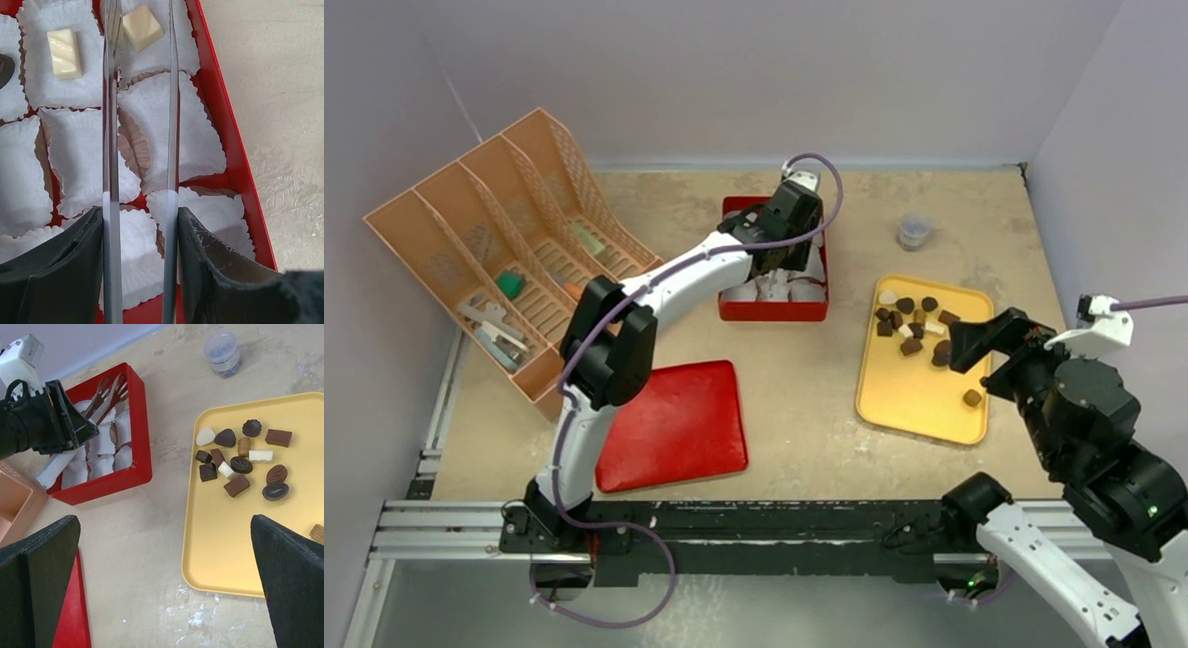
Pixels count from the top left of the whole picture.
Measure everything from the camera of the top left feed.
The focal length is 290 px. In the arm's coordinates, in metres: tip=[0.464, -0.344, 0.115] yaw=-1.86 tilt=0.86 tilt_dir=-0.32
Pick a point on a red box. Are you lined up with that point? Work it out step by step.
Red box: at (231, 134)
Going straight down, the gripper lands at: (142, 199)
Offset right in the picture ≈ 0.059 m
Offset up in the picture ≈ 0.047 m
Picture right, in the arm's axes = (cos(yaw), sin(yaw)) = (cos(-1.86), sin(-1.86)) = (-0.285, -0.958)
Picture up, in the arm's axes = (-sin(yaw), cos(yaw)) = (0.958, -0.285)
Move = offset right × picture right + offset up × picture up = 0.059 × (-0.285, -0.958) + 0.047 × (0.958, -0.285) = (0.028, -0.070) m
Target = tip + move = (0.464, -0.344) + (0.028, -0.070) = (0.492, -0.414) m
Length of the move = √(0.028² + (-0.070)²) = 0.075 m
Lined up (within 0.02 m)? 0.075 ≥ 0.02, so no
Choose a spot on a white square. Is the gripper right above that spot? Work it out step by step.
White square: at (141, 27)
Going straight down, the gripper lands at: (142, 199)
Offset right in the picture ≈ -0.001 m
Offset up in the picture ≈ 0.131 m
Picture right, in the arm's axes = (cos(yaw), sin(yaw)) = (cos(-1.86), sin(-1.86)) = (-0.285, -0.958)
Picture up, in the arm's axes = (-sin(yaw), cos(yaw)) = (0.958, -0.285)
Move = offset right × picture right + offset up × picture up = -0.001 × (-0.285, -0.958) + 0.131 × (0.958, -0.285) = (0.126, -0.036) m
Target = tip + move = (0.464, -0.344) + (0.126, -0.036) = (0.590, -0.380) m
Length of the move = √(0.126² + (-0.036)²) = 0.131 m
Lined up (within 0.02 m)? 0.131 ≥ 0.02, so no
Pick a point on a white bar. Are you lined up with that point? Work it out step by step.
White bar: at (65, 53)
Going straight down, the gripper lands at: (142, 199)
Offset right in the picture ≈ -0.059 m
Offset up in the picture ≈ 0.110 m
Picture right, in the arm's axes = (cos(yaw), sin(yaw)) = (cos(-1.86), sin(-1.86)) = (-0.285, -0.958)
Picture up, in the arm's axes = (-sin(yaw), cos(yaw)) = (0.958, -0.285)
Move = offset right × picture right + offset up × picture up = -0.059 × (-0.285, -0.958) + 0.110 × (0.958, -0.285) = (0.122, 0.025) m
Target = tip + move = (0.464, -0.344) + (0.122, 0.025) = (0.586, -0.319) m
Length of the move = √(0.122² + 0.025²) = 0.125 m
Lined up (within 0.02 m)? 0.125 ≥ 0.02, so no
